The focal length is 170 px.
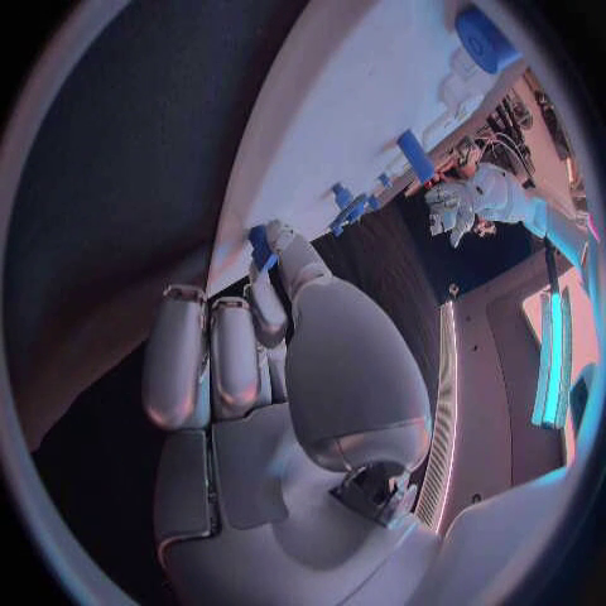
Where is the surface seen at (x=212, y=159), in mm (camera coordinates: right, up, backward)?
(-37, 49, -58)

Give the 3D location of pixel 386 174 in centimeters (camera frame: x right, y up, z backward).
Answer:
(14.2, 16.4, -22.1)

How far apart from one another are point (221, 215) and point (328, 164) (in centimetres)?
6.7

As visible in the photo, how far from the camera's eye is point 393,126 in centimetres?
7.8

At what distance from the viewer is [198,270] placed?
125mm

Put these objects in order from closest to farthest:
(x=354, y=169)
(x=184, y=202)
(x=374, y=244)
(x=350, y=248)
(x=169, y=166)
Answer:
(x=169, y=166), (x=184, y=202), (x=354, y=169), (x=350, y=248), (x=374, y=244)

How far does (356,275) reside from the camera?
1.027 m

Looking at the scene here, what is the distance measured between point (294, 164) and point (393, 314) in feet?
4.427

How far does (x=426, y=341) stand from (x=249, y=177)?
205.3 cm

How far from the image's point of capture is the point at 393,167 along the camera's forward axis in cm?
18.4

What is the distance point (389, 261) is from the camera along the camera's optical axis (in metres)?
1.462

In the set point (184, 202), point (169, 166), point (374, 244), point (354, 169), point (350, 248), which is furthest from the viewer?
point (374, 244)

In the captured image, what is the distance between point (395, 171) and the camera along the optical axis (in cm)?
20.7

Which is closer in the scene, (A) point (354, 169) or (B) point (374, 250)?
(A) point (354, 169)

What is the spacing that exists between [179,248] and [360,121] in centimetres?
11.4

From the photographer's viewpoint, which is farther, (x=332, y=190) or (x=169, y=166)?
(x=332, y=190)

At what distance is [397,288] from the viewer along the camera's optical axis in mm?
1390

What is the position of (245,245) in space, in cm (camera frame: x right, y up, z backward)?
(-4.6, 4.0, -14.0)

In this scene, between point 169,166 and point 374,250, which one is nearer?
point 169,166

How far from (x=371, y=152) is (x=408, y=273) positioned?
205.2cm

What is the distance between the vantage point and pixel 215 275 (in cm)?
14.5

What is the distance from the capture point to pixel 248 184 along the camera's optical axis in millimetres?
69

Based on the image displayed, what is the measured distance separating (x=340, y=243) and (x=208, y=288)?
97.9 cm
